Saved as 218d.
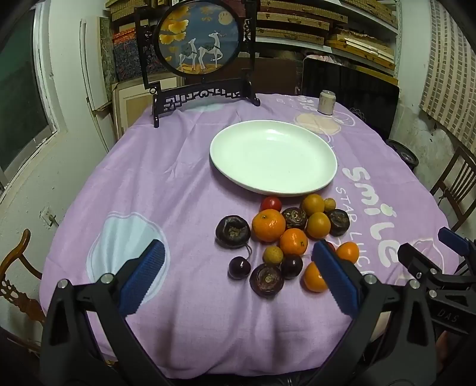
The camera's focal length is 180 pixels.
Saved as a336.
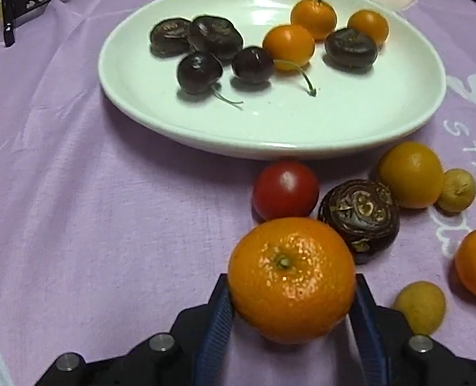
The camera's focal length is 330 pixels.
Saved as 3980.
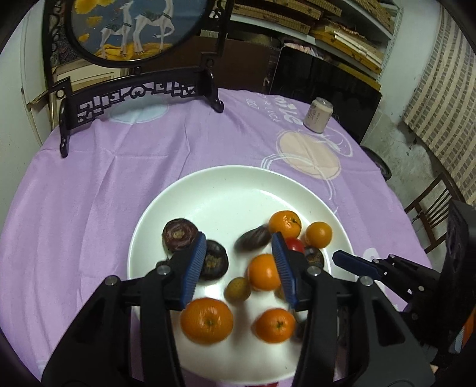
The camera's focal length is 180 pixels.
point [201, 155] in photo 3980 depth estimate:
0.291 m
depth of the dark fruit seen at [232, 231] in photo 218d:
0.227 m
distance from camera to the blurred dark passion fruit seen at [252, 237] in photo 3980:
0.177 m
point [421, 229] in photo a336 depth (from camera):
0.152 m
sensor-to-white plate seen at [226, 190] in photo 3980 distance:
0.237 m
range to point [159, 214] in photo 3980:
0.180 m
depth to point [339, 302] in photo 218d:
0.065 m
